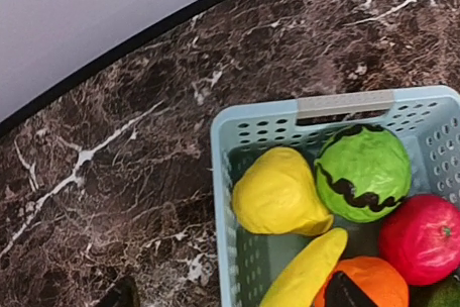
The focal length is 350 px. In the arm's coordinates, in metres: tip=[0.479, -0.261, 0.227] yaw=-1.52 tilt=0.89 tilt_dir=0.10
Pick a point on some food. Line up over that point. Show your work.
Food: pixel (289, 298)
Spot straight below the gripper: (246, 277)
Gap right in the image ≈ 0.029 m
Gap up in the image ≈ -0.015 m
Image right, in the arm's axes = (cos(yaw), sin(yaw)) = (cos(-1.52), sin(-1.52)) = (0.051, -0.999)
Image up, in the arm's axes = (-sin(yaw), cos(yaw)) = (0.999, 0.051)
Move = gap right · image right + gap up · image up = 0.029 · (0.051, -0.999) + (-0.015) · (0.999, 0.051) = (-0.014, -0.030) m
New position = tip + move = (0.479, -0.261) + (-0.014, -0.030) = (0.465, -0.291) m
Length of the move = √((-0.014)² + (-0.030)²) = 0.033 m
Lined up already (within 0.02 m)? 0.033 ≥ 0.02, so no
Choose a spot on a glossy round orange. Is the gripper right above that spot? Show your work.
Glossy round orange: pixel (373, 274)
Spot straight below the gripper: (246, 277)
Gap right in the image ≈ 0.092 m
Gap up in the image ≈ -0.005 m
Image right, in the arm's axes = (cos(yaw), sin(yaw)) = (cos(-1.52), sin(-1.52)) = (0.051, -0.999)
Image up, in the arm's axes = (-sin(yaw), cos(yaw)) = (0.999, 0.051)
Move = gap right · image right + gap up · image up = 0.092 · (0.051, -0.999) + (-0.005) · (0.999, 0.051) = (0.000, -0.092) m
New position = tip + move = (0.479, -0.261) + (0.000, -0.092) = (0.479, -0.353) m
Length of the move = √(0.000² + (-0.092)²) = 0.092 m
Lined up (within 0.02 m)? 0.092 ≥ 0.02, so no
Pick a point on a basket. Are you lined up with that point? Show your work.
Basket: pixel (428, 117)
Spot straight below the gripper: (246, 277)
Gap right in the image ≈ 0.170 m
Gap up in the image ≈ 0.122 m
Image right, in the arm's axes = (cos(yaw), sin(yaw)) = (cos(-1.52), sin(-1.52)) = (0.051, -0.999)
Image up, in the arm's axes = (-sin(yaw), cos(yaw)) = (0.999, 0.051)
Move = gap right · image right + gap up · image up = 0.170 · (0.051, -0.999) + 0.122 · (0.999, 0.051) = (0.131, -0.164) m
New position = tip + move = (0.479, -0.261) + (0.131, -0.164) = (0.610, -0.425) m
Length of the move = √(0.131² + (-0.164)²) = 0.210 m
Lined up (within 0.02 m)? 0.210 ≥ 0.02, so no
